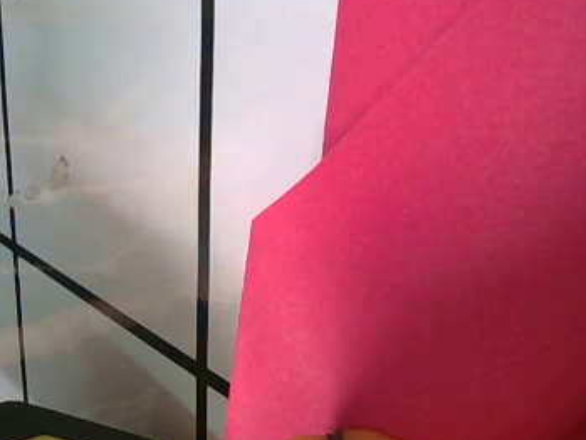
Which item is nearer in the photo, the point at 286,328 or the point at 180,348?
the point at 286,328

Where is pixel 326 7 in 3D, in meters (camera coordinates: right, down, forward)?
(0.005, -0.032, 0.100)

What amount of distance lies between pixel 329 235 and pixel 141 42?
75 millimetres

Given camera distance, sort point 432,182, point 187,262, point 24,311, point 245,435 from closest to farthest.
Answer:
point 432,182
point 245,435
point 187,262
point 24,311

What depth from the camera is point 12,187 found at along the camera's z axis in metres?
0.20

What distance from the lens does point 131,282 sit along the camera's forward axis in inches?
6.23

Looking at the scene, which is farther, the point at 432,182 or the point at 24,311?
the point at 24,311

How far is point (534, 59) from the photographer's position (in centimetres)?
6.5

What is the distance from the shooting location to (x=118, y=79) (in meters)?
0.15

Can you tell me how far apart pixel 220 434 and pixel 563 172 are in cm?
10.0

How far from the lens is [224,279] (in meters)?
0.13

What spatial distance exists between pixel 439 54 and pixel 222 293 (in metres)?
0.07

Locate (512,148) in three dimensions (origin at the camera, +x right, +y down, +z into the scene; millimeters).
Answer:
(23, -7, 68)

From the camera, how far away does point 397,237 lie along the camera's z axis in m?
0.08

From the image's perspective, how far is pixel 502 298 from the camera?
72 mm

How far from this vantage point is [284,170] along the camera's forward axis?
113 millimetres

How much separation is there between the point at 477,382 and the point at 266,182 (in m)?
0.06

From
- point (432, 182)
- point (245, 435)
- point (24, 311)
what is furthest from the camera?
point (24, 311)

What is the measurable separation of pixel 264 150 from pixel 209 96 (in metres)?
0.02

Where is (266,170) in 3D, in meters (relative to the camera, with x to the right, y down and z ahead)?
(-0.005, -0.009, 0.116)

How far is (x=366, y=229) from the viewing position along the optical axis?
0.266 feet

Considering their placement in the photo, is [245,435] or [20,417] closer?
[245,435]

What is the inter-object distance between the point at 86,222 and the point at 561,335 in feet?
0.43
